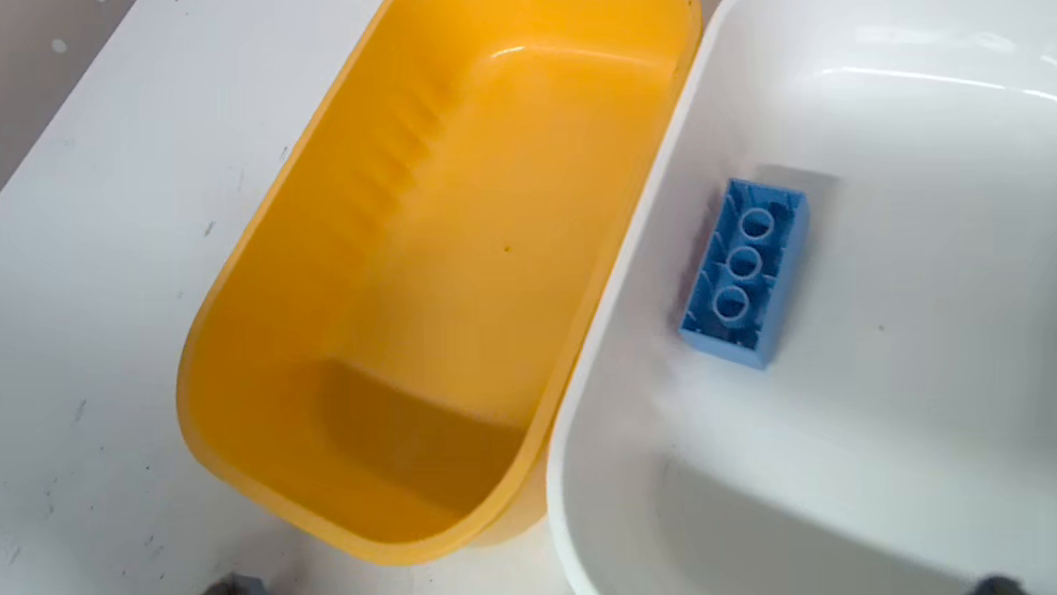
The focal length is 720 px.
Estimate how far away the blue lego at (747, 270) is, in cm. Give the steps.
Real size ~ 3.5 cm
Edge pixels: (703, 257), (790, 284)
Size in the image = sqrt((790 - 703)**2 + (284 - 257)**2) = 91 px
Depth = focal length * real size / size in the image = 720 * 3.5 / 91 = 27.7 cm
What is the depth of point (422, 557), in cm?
21.9
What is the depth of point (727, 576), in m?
0.247
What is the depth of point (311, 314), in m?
0.333
